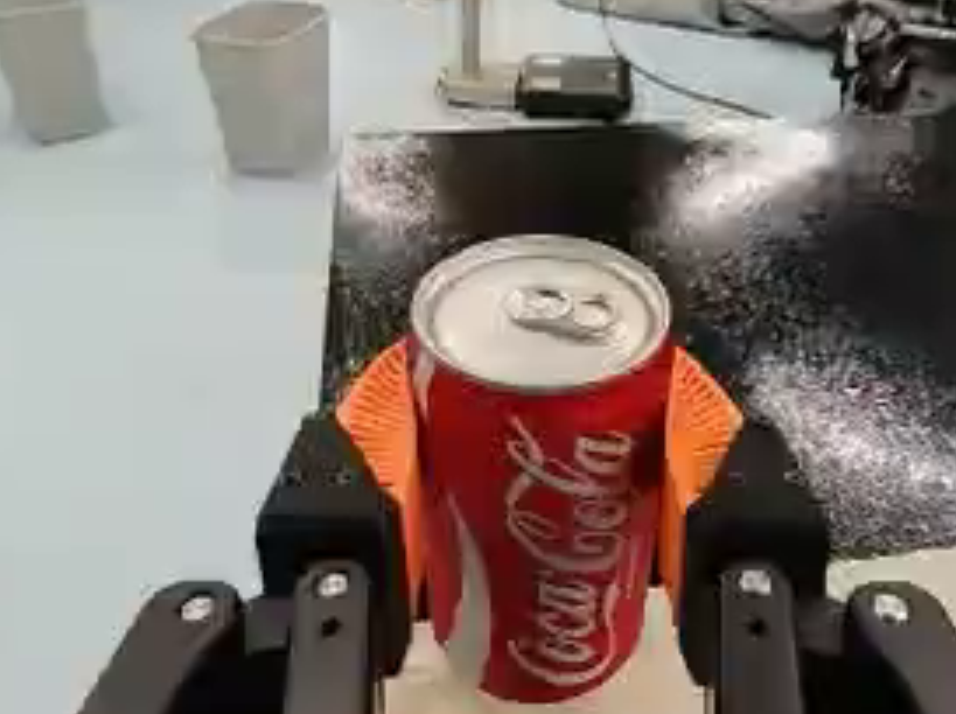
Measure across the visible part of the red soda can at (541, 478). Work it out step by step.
Real span ≈ 12.1 cm
Opposite edges: (541, 239), (541, 701)
Span in pixels = 701 − 239 = 462 px
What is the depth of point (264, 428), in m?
1.390
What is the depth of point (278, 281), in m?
1.756
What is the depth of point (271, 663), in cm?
12.2
